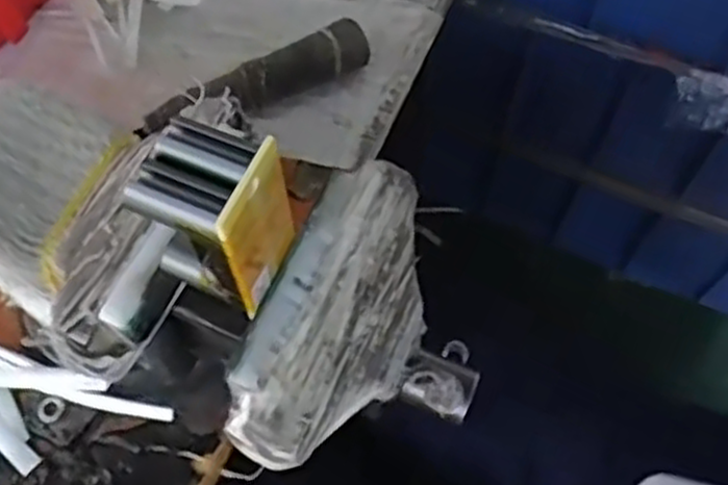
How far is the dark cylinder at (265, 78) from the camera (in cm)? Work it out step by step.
Endpoints: (142, 138), (366, 37)
Actual span: about 13.6 cm
Span in the image = sqrt((366 - 142)^2 + (138 - 37)^2) = 246 px
Focal length: about 800 px
Distance from the camera = focal length * actual span / span in the image = 800 * 13.6 / 246 = 44.2 cm
